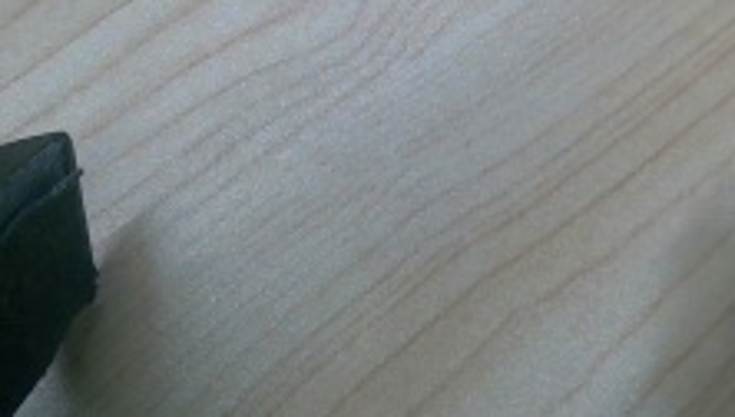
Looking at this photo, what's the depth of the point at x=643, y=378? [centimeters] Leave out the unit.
9.3
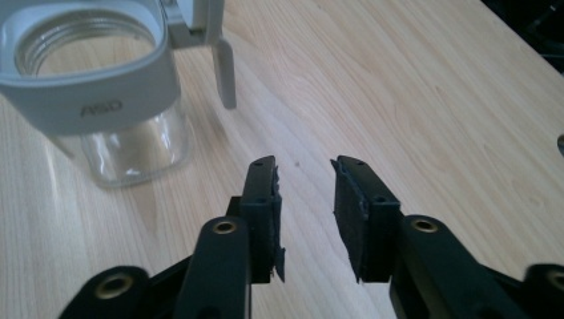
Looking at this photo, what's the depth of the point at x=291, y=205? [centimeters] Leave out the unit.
21.5
